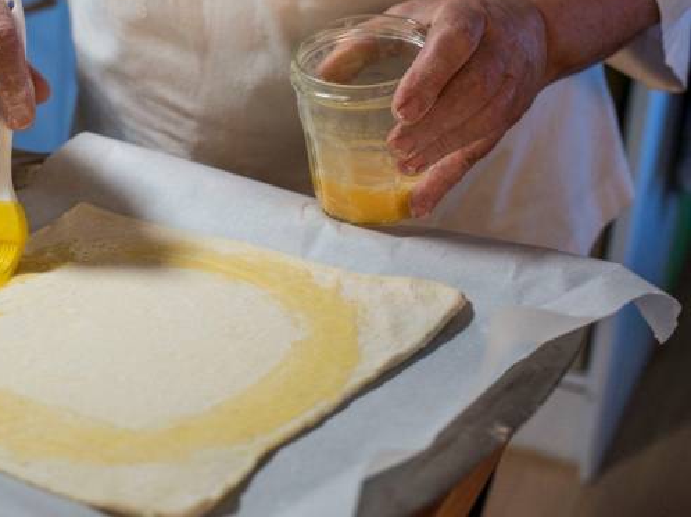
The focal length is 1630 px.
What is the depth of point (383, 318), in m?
0.896
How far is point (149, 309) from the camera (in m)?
0.906
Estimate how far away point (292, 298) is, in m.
0.919
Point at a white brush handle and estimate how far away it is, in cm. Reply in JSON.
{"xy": [0, 129], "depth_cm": 95.6}
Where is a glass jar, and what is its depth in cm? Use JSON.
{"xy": [355, 115], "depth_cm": 93.9}
